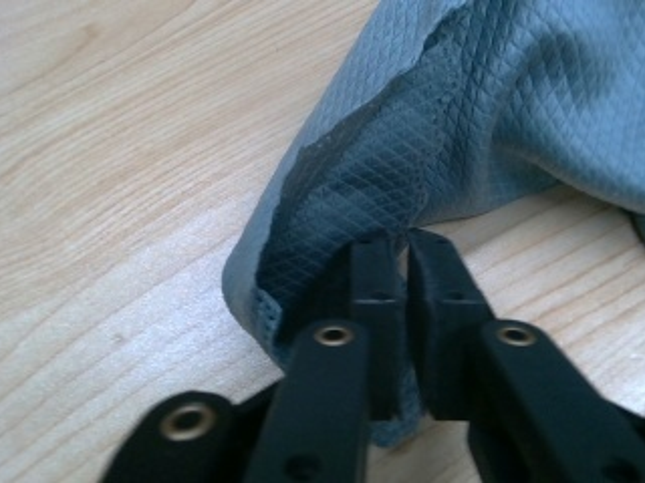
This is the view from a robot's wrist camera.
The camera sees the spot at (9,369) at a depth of 12 centimetres.
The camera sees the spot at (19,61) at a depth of 16 centimetres.
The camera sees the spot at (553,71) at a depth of 9 centimetres.
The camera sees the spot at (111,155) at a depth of 14 centimetres.
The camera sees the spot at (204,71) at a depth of 15 centimetres.
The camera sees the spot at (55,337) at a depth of 12 centimetres.
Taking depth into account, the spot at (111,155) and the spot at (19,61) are 6 centimetres apart.
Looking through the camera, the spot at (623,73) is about 9 centimetres away.
